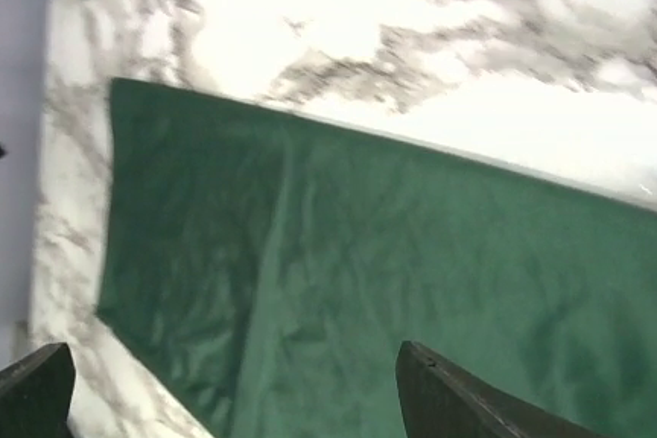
the marble at 554,46 sideways distance from gripper	123 millimetres to the right
jaw tips to the marble at 554,46 forward along the gripper's pointing direction	135 millimetres
